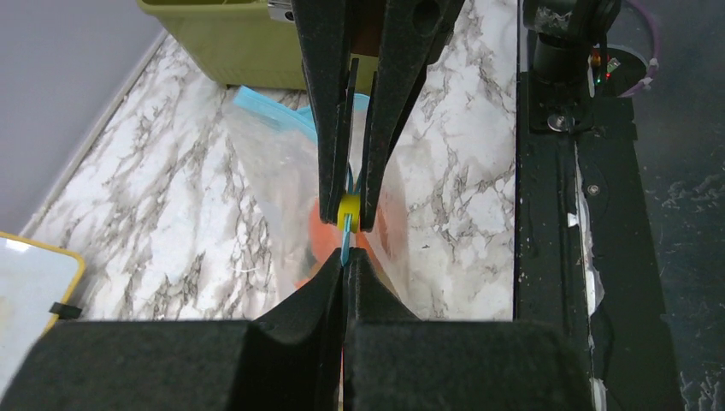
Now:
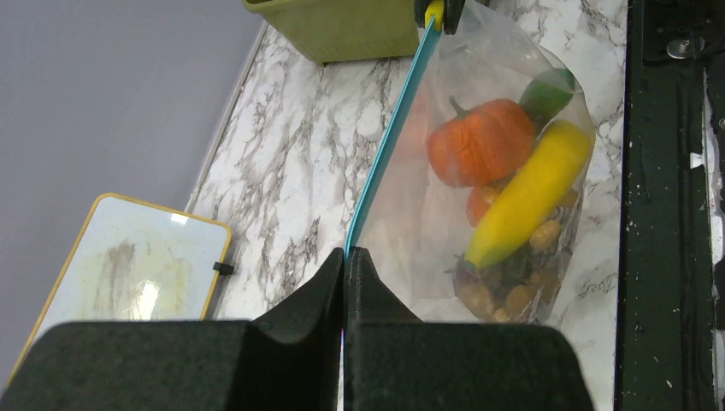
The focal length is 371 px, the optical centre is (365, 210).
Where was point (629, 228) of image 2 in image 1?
[521, 279]
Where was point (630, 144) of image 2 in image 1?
[521, 200]
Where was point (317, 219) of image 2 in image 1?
[202, 254]
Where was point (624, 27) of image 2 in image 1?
[514, 98]
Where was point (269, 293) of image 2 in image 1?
hidden
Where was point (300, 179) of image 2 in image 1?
[185, 207]
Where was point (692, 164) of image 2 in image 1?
[570, 223]
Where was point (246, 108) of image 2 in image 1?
[127, 120]
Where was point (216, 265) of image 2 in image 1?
[56, 307]
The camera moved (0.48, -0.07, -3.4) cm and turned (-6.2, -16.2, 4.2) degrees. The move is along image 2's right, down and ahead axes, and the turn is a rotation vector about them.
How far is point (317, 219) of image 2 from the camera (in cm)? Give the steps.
Same point in image 1: (202, 254)
Lens distortion: small
Without the rotation = (202, 254) rotated by (6.2, 16.2, -4.2) degrees = (319, 219)
Shift in x = 319 - 317 = 2 px, too small to triangulate
Depth by eye ≈ 54.7 cm
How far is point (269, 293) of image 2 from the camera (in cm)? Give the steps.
Same point in image 1: hidden, so can't triangulate
Depth by eye ≈ 53.8 cm
